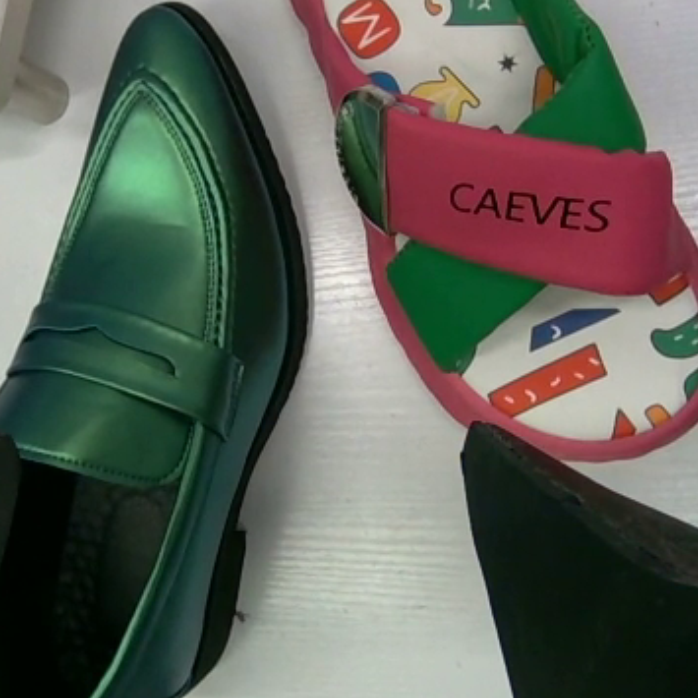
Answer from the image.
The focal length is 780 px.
With x increasing to the right across the image, is the x-coordinate of the flip-flop at (433, 18) less than that of the glossy dark green loafer at (146, 390)?
no
Suppose a calibration error shifted a marker from the flip-flop at (433, 18) to the glossy dark green loafer at (146, 390). In which direction is the shift, left or right?
left
Compared with the flip-flop at (433, 18), does the glossy dark green loafer at (146, 390) have more room between it and the photo's top edge?
yes
